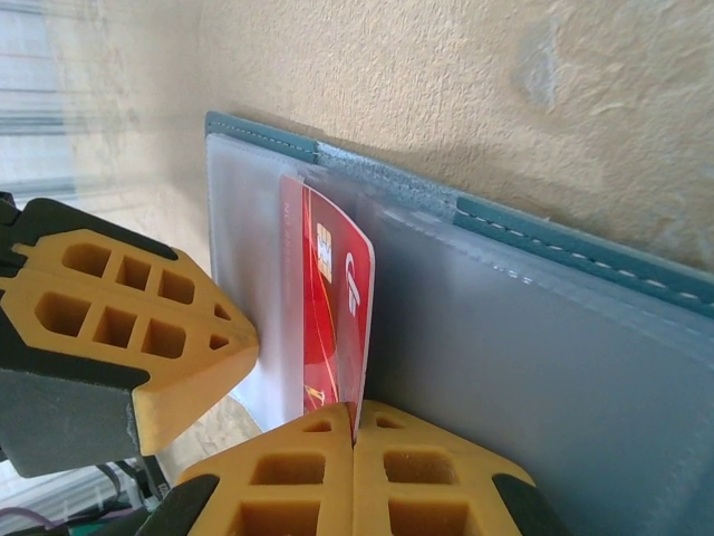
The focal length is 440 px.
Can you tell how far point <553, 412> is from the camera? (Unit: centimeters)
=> 6cm
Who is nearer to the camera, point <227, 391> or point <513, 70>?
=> Point <513, 70>
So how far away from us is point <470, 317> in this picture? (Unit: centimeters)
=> 7cm
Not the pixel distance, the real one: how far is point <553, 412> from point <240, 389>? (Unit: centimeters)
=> 12cm
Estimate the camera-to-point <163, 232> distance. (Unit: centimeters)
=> 22cm
